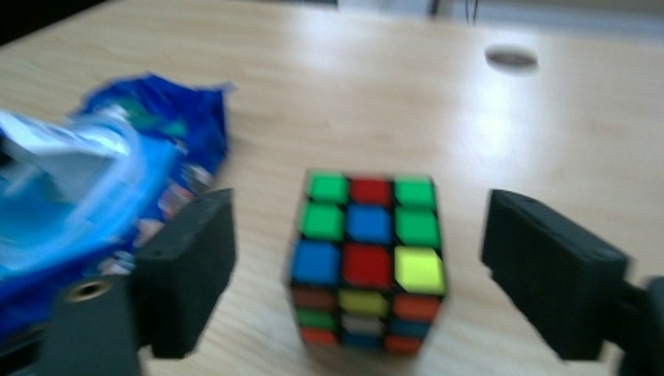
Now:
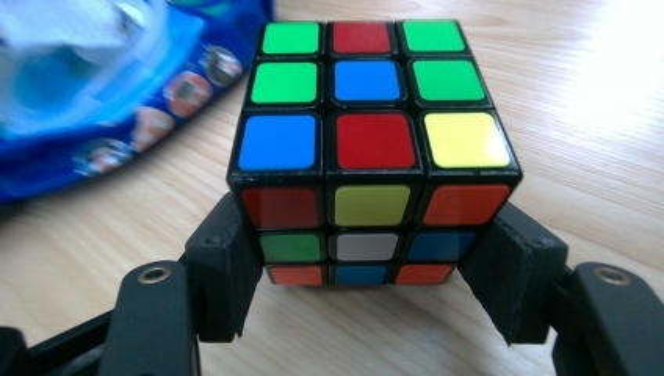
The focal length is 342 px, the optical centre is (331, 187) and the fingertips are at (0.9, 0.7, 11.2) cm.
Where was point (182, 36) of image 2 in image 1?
[157, 158]
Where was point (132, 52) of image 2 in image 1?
[116, 176]
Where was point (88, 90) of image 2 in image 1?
[78, 213]
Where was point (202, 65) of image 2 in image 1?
[183, 178]
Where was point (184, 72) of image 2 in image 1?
[170, 187]
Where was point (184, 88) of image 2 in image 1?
[174, 199]
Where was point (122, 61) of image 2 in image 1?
[109, 185]
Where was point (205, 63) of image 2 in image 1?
[185, 177]
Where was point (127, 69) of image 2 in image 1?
[114, 191]
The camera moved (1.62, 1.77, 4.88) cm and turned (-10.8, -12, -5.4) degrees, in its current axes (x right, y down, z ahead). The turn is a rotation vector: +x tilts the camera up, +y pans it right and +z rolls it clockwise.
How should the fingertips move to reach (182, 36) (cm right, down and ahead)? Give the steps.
In image 1: (157, 158)
Lens distortion: small
With the camera's turn undone = (157, 158) rotated by (10.8, 12, 5.4) degrees = (241, 84)
Parallax in x = 241 - 182 = 59 px
Pixels from centre = 241 - 331 = -90 px
Depth = (focal length · move right - pixels from centre · move ahead) / parallax = (342 · 1.62 - (-90) · 4.88) / 59 = (554.04 - (-439.2)) / 59 = 993.24 / 59 = 16.8 cm
Right of the camera = (x - centre x) · depth / focal length = (182 - 331) · 16.8 / 342 = -7.3 cm
Down from the camera = (y - centre y) · depth / focal length = (36 - 187) · 16.8 / 342 = -7.4 cm
Offset = (right, down, depth) - fingertips = (-7.3, -7.4, 16.8) - (0.9, 0.7, 11.2) = (-8.2, -8.1, 5.6) cm
If I closed now, would that point be between the fingertips? no
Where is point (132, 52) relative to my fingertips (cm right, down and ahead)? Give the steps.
In image 1: (116, 176)
Lens distortion: small
With the camera's turn undone = (116, 176) rotated by (10.8, 12, 5.4) degrees = (206, 99)
Parallax in x = 206 - 132 = 74 px
Pixels from centre = 206 - 331 = -125 px
Depth = (focal length · move right - pixels from centre · move ahead) / parallax = (342 · 1.62 - (-125) · 4.88) / 74 = (554.04 - (-610)) / 74 = 1164.04 / 74 = 15.7 cm
Right of the camera = (x - centre x) · depth / focal length = (132 - 331) · 15.7 / 342 = -9.1 cm
Down from the camera = (y - centre y) · depth / focal length = (52 - 187) · 15.7 / 342 = -6.2 cm
Offset = (right, down, depth) - fingertips = (-9.1, -6.2, 15.7) - (0.9, 0.7, 11.2) = (-10.0, -6.9, 4.5) cm
If I closed now, would that point be between the fingertips? no
